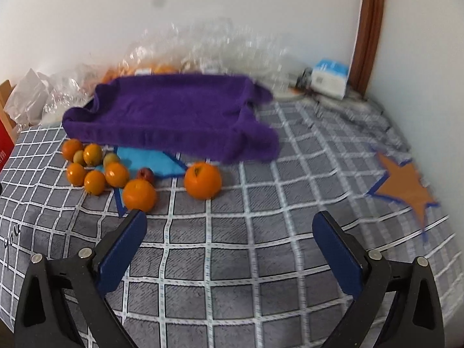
Measured from the camera, the closer of the grey checked bedspread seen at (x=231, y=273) and the larger orange seen at (x=202, y=179) is the grey checked bedspread.
